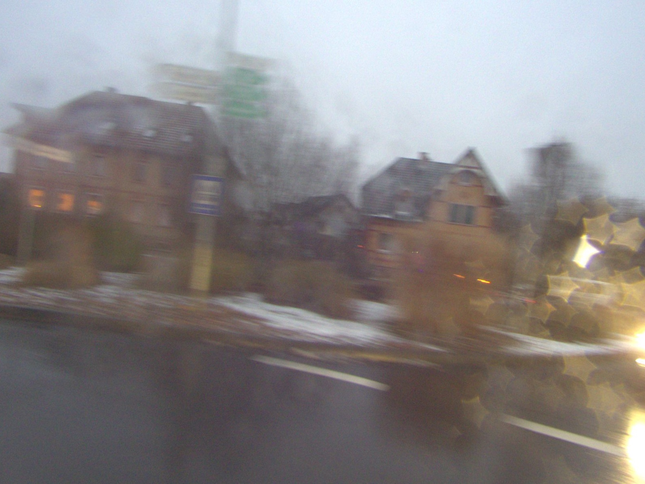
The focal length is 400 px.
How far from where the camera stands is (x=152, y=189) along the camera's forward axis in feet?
104

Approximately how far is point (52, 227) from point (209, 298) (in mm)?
5709

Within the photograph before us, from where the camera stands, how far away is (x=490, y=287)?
24.1 feet

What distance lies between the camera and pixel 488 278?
717cm

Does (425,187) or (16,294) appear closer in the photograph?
(16,294)

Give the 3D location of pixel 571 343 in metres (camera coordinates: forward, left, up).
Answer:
(8.18, -5.33, -2.09)

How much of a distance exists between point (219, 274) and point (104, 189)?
27.4 m

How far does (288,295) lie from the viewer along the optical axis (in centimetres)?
919

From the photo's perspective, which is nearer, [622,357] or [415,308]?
[415,308]

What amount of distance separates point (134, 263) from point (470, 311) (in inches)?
416

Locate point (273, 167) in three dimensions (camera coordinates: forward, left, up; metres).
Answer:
(12.79, 1.53, 2.28)

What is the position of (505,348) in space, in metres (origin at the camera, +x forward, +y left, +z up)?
(6.83, -3.25, -1.82)

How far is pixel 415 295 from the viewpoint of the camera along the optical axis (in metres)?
7.18

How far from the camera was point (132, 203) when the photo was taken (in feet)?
105

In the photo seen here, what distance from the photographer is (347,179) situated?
46.9ft

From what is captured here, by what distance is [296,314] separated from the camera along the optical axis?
748 cm

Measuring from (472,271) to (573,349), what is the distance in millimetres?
2882

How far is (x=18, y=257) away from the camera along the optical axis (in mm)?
10758

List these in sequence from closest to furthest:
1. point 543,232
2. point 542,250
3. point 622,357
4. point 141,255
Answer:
point 622,357
point 141,255
point 543,232
point 542,250

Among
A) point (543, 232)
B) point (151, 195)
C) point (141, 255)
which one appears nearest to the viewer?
point (141, 255)

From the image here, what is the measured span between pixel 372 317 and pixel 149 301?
4.26 m

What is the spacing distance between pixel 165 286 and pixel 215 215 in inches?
134
